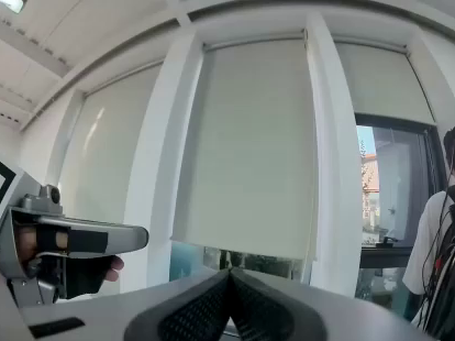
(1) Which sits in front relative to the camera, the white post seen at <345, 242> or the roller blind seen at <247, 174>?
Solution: white post
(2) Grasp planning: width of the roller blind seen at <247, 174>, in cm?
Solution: 70.2
